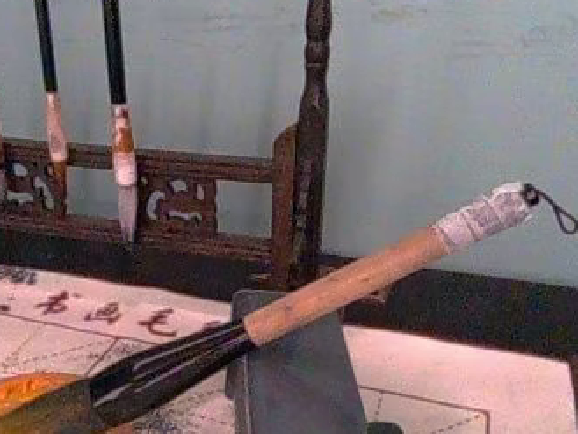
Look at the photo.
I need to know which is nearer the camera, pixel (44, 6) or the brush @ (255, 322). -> the brush @ (255, 322)
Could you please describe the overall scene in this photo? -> A large brush with a wooden handle, its end wrapped in a pale material, rests at an angle over a dark grey block. Below it is a pale sheet with printed lines and Chinese characters. Behind it, smaller brushes hang from a dark carved wooden rack in front of a plain bluish-grey wall.
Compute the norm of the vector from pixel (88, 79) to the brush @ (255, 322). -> 12.2 inches
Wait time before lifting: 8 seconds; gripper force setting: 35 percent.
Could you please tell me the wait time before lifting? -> 8 seconds
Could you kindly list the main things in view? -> Brushes, carved wooden rack, dark grey block, printed sheet, wall
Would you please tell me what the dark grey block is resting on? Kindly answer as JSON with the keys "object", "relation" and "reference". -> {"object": "dark grey block", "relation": "on", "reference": "pale sheet with printed lines and characters"}
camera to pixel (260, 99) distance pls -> 18.6 inches
